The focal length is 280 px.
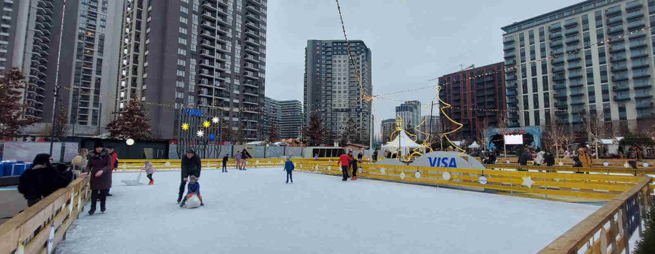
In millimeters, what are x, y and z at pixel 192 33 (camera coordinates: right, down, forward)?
(-28242, -19532, 60083)

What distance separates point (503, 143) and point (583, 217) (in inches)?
2696

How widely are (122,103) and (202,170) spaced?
4931cm

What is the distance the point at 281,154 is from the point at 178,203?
87.5 feet

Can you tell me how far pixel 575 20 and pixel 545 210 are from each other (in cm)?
8279

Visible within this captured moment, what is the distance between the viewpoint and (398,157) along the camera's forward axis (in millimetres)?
18924

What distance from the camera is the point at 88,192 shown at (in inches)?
326

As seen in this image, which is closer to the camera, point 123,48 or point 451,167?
point 451,167

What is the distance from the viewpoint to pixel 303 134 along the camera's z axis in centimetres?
6310

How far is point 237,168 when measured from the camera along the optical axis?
23.6 metres

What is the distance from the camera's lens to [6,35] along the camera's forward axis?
63.2 meters

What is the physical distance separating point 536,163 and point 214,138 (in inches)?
1036

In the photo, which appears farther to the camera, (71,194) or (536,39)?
(536,39)

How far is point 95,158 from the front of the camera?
666cm

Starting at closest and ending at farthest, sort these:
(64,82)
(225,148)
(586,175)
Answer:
1. (586,175)
2. (225,148)
3. (64,82)

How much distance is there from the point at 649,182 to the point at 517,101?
79419mm

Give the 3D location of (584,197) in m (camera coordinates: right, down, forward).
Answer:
(7.50, 2.07, 8.02)

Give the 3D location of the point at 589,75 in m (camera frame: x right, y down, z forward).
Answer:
(58.38, -11.42, 61.55)

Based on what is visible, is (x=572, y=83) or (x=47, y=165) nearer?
(x=47, y=165)

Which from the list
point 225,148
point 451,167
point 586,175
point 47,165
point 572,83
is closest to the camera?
point 47,165

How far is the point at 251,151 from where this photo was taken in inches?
1290

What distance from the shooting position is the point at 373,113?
2058 centimetres

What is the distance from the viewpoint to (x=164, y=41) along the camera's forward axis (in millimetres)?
56327
